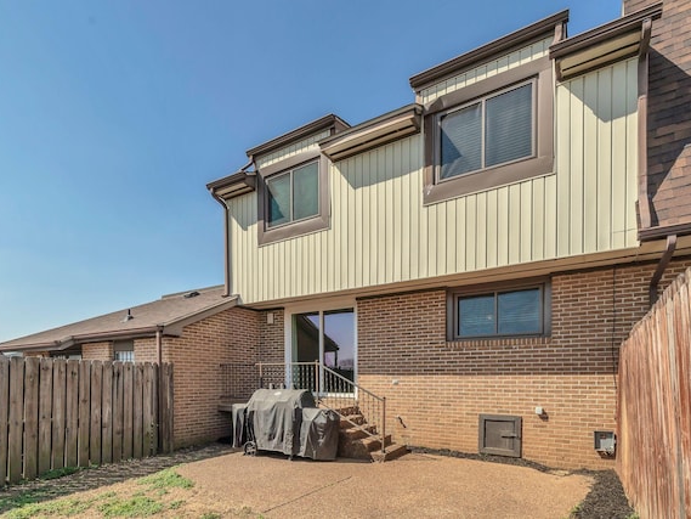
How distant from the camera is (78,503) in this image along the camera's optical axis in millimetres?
5122

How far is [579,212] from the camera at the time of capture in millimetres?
5863

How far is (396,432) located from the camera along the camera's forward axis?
8.39m

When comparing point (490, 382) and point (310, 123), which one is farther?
point (310, 123)

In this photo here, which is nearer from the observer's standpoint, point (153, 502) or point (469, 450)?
point (153, 502)

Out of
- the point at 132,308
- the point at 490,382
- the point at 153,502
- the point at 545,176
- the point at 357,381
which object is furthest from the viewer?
the point at 132,308

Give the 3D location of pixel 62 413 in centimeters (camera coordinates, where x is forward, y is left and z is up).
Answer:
(687, 479, -261)

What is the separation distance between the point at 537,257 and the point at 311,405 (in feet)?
15.6

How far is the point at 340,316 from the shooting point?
968 cm

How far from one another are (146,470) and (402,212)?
6310 mm

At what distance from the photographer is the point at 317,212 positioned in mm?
8939

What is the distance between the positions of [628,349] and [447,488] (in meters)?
2.92

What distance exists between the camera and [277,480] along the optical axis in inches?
237

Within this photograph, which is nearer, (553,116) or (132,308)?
(553,116)

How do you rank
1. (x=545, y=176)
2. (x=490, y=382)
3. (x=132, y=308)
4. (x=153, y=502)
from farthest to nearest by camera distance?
(x=132, y=308), (x=490, y=382), (x=545, y=176), (x=153, y=502)

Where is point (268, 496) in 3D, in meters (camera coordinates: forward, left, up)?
(5.33, 1.00, -3.10)

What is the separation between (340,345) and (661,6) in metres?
8.05

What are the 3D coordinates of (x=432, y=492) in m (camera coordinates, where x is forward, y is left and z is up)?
(5.40, -1.15, -3.07)

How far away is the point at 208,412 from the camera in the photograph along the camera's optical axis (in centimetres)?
937

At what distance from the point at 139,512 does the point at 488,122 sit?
748 centimetres

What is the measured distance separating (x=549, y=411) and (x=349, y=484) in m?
3.55

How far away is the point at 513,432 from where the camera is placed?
7.10m

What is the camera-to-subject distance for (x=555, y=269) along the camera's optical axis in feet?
22.3
